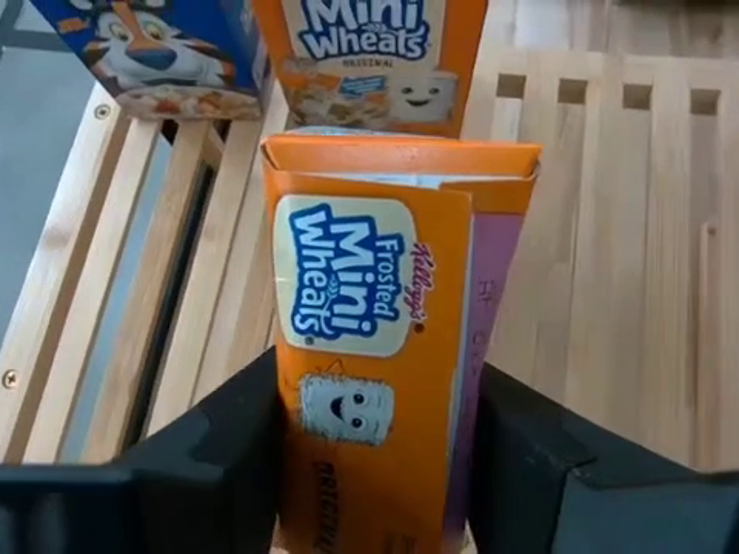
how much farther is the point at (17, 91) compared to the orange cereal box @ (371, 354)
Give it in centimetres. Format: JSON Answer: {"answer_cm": 143.2}
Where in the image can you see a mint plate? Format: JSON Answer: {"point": null}
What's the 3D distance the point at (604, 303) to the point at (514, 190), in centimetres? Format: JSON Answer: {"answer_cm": 16.0}
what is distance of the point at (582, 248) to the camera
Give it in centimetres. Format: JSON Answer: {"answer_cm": 21.3}
